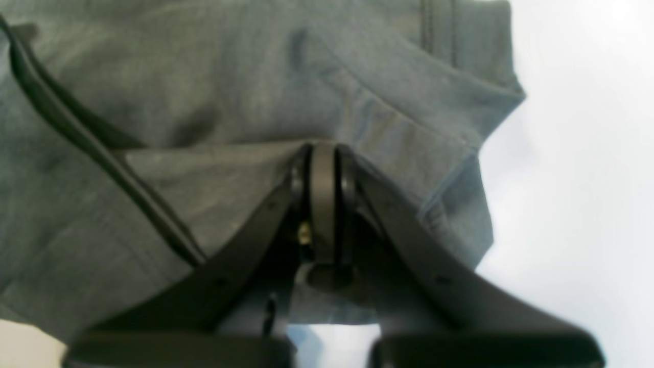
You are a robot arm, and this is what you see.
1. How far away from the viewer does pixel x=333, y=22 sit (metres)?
around 0.099 metres
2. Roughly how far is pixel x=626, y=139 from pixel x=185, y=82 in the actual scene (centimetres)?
around 18.9 centimetres
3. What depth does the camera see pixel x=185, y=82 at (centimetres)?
around 10.0 centimetres
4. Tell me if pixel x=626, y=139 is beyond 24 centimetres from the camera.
no
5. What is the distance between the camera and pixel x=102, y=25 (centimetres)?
around 9.7 centimetres
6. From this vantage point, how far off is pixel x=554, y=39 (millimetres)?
around 114 millimetres
